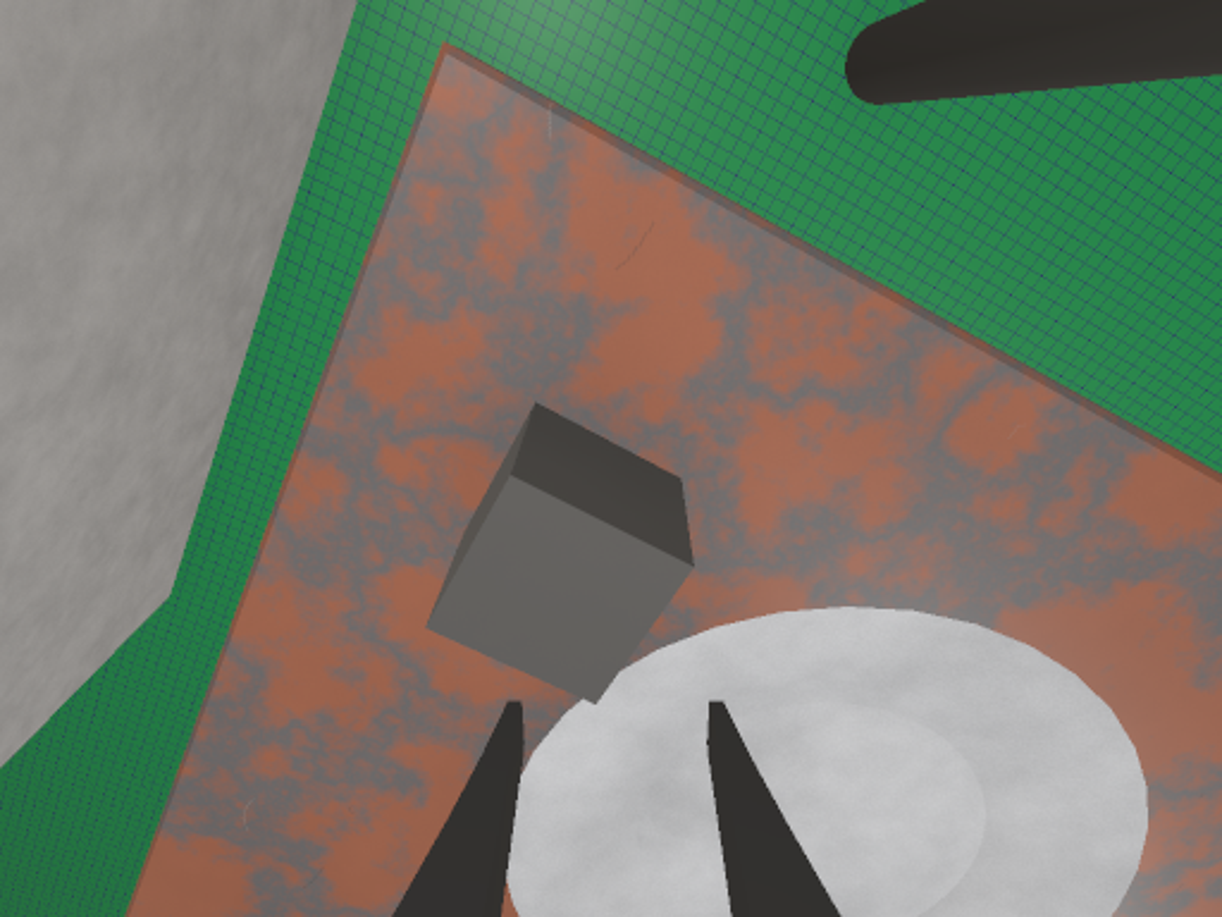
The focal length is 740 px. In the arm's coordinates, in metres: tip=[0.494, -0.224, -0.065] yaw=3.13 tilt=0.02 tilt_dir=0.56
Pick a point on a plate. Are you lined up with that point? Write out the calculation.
Plate: pixel (858, 767)
Going straight down, the gripper lands at: (617, 655)
Offset right in the picture ≈ 0.080 m
Offset up in the picture ≈ -0.081 m
Picture right, in the arm's axes = (cos(yaw), sin(yaw)) = (cos(3.13), sin(3.13)) = (-1.000, 0.012)
Picture up, in the arm's axes = (-sin(yaw), cos(yaw)) = (-0.012, -1.000)
Move = offset right * picture right + offset up * picture up = 0.080 * (-1.000, 0.012) + (-0.081) * (-0.012, -1.000) = (-0.079, 0.082) m
Target = tip + move = (0.494, -0.224) + (-0.079, 0.082) = (0.415, -0.142) m
Length of the move = sqrt((-0.079)^2 + 0.082^2) = 0.114 m
Lined up (within 0.02 m)? 0.114 >= 0.02, so no
